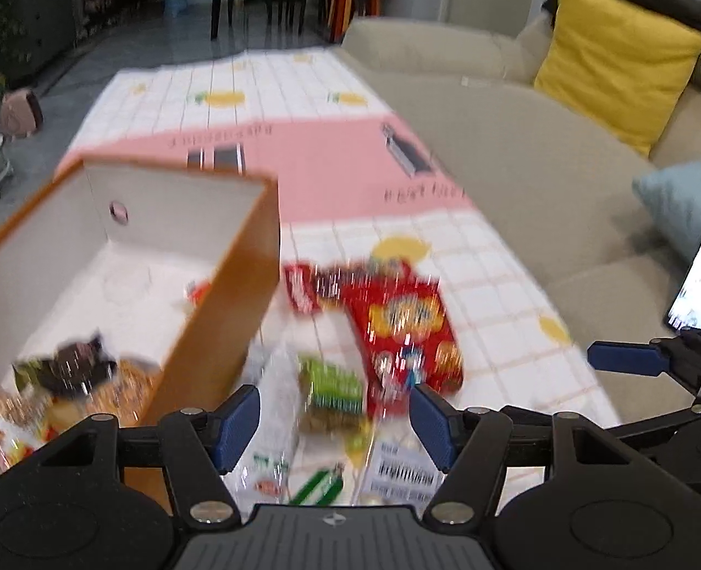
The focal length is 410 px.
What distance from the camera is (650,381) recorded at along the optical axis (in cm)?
35.6

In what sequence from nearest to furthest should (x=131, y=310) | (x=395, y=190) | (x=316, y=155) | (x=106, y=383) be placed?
1. (x=106, y=383)
2. (x=131, y=310)
3. (x=395, y=190)
4. (x=316, y=155)

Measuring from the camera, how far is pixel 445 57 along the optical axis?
99.7 centimetres

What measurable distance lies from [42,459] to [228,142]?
1.947 feet

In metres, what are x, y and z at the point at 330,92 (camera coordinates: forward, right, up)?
(0.759, -0.038, 0.384)

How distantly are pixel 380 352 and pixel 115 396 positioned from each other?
0.210m

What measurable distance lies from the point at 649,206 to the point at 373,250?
0.400m

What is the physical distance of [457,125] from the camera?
2.328 ft

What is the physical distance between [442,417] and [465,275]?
333mm

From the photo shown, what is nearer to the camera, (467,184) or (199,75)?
(467,184)

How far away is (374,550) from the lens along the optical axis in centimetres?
5.1

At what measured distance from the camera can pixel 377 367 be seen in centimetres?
30.8

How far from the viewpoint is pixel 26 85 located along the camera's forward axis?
78.46 inches

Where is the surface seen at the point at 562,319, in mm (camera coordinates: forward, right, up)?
(414, 236, -37)

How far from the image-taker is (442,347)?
32.6cm

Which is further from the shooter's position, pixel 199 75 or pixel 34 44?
pixel 34 44

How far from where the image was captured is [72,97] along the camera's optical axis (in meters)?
1.792

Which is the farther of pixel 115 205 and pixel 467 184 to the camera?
pixel 467 184

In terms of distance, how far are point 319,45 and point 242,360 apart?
113.38 inches

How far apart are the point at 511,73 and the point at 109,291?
1.197 m

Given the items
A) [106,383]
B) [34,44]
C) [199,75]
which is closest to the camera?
[106,383]

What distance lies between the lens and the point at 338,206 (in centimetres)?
48.8

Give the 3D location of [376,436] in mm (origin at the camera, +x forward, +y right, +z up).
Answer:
(285, 19, -109)
